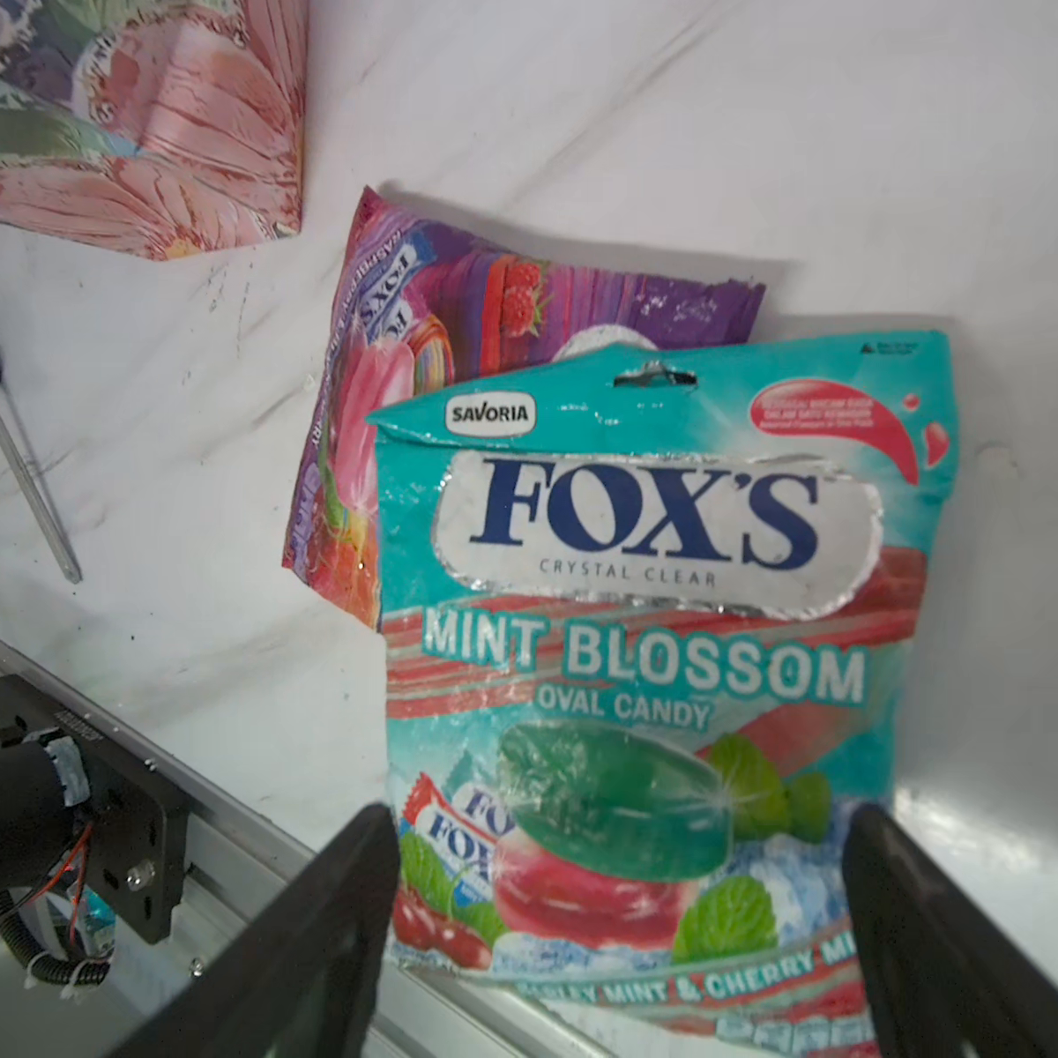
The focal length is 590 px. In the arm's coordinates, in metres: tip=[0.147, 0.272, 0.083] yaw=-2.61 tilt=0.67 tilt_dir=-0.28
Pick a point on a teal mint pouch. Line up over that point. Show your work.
Teal mint pouch: at (644, 587)
Going straight down, the gripper lands at: (679, 765)
Gap right in the picture ~ -0.007 m
Gap up in the picture ~ 0.033 m
Picture right, in the arm's axes = (cos(yaw), sin(yaw)) = (cos(-2.61), sin(-2.61)) = (-0.862, -0.507)
Picture up, in the arm's axes = (-sin(yaw), cos(yaw)) = (0.507, -0.862)
Move = gap right * picture right + gap up * picture up = -0.007 * (-0.862, -0.507) + 0.033 * (0.507, -0.862) = (0.023, -0.025) m
New position = tip + move = (0.147, 0.272) + (0.023, -0.025) = (0.170, 0.247) m
Length of the move = sqrt(0.023**2 + (-0.025)**2) = 0.034 m
Lined up to begin with (within 0.02 m)? 0.034 >= 0.02, so no
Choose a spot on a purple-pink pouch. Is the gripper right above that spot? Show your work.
Purple-pink pouch: at (433, 367)
Going straight down, the gripper lands at: (679, 765)
Gap right in the picture ~ -0.074 m
Gap up in the picture ~ 0.084 m
Picture right, in the arm's axes = (cos(yaw), sin(yaw)) = (cos(-2.61), sin(-2.61)) = (-0.862, -0.507)
Picture up, in the arm's axes = (-sin(yaw), cos(yaw)) = (0.507, -0.862)
Move = gap right * picture right + gap up * picture up = -0.074 * (-0.862, -0.507) + 0.084 * (0.507, -0.862) = (0.106, -0.035) m
New position = tip + move = (0.147, 0.272) + (0.106, -0.035) = (0.253, 0.237) m
Length of the move = sqrt(0.106**2 + (-0.035)**2) = 0.112 m
Lined up (within 0.02 m)? 0.112 >= 0.02, so no
